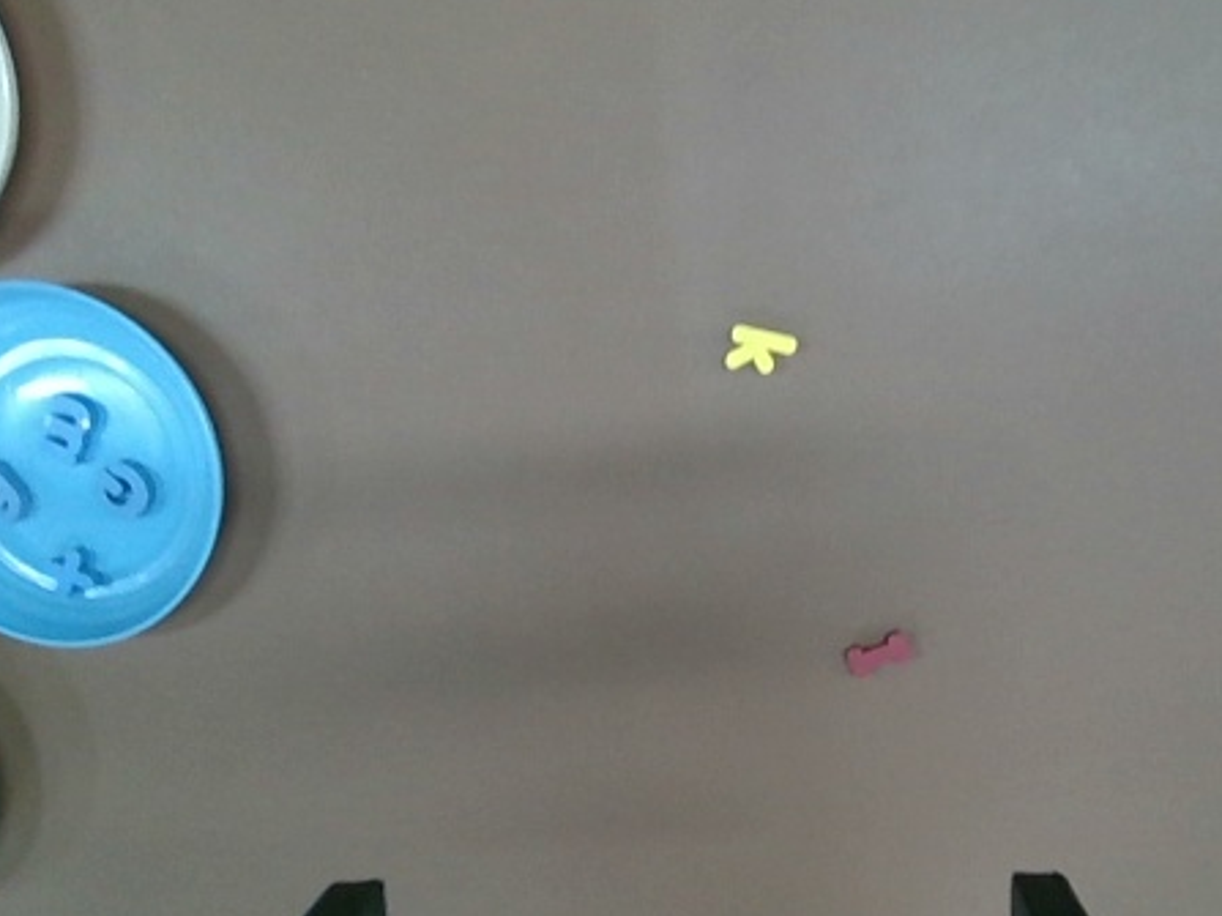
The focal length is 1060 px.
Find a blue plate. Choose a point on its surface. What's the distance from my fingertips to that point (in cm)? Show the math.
Where the fingertips would meet: at (698, 895), depth ≈ 16.4 cm
Blue plate: at (56, 458), depth ≈ 58.4 cm
Forward = object depth - fingertip depth = 58.4 - 16.4 = 42.0 cm
Right of the fingertips ≈ -38.6 cm
Down from the fingertips ≈ -8.9 cm
Distance = √(forward² + right² + down²) = √(42.0² + (-38.6)² + (-8.9)²) = 57.7 cm
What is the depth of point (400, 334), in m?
0.559
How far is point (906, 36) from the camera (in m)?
0.507
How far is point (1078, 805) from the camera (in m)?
0.581
